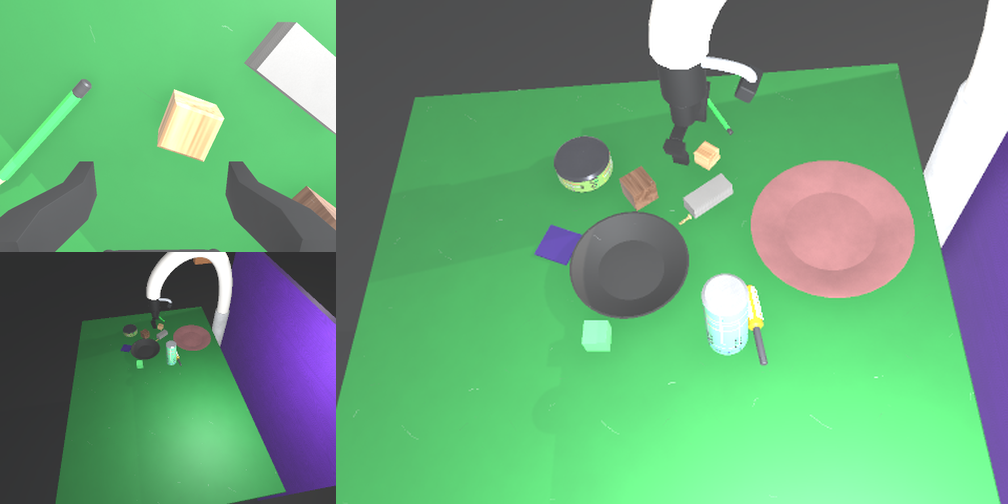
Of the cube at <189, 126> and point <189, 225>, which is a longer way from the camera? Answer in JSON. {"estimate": "point <189, 225>"}
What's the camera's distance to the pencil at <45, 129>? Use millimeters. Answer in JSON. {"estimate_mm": 158}
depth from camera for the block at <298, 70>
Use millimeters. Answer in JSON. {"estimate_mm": 130}
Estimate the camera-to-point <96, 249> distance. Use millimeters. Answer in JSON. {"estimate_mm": 202}
